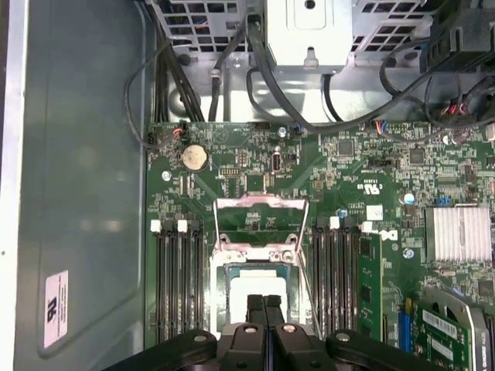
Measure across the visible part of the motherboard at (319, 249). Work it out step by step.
Real size ≈ 15.7 cm
Endpoints: (317, 332), (322, 135)
Size in the image = √((322 − 317)² + (332 − 135)²) = 197 px
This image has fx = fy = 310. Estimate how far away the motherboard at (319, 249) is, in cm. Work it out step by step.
Distance from the camera = focal length × real size ÷ size in the image = 310 × 15.7 ÷ 197 = 24.7 cm
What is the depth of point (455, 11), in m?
0.182
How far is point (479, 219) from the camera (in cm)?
23.7
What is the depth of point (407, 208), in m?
0.243
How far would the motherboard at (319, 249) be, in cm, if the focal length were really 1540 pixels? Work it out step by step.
Distance from the camera = focal length × real size ÷ size in the image = 1540 × 15.7 ÷ 197 = 122.7 cm
